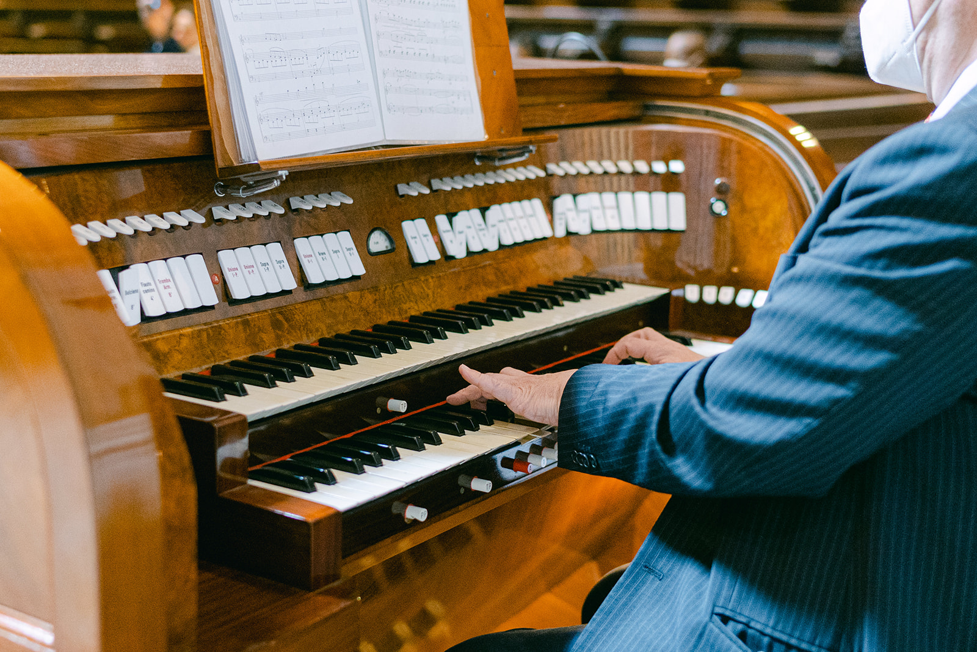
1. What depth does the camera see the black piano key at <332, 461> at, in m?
~1.52 m
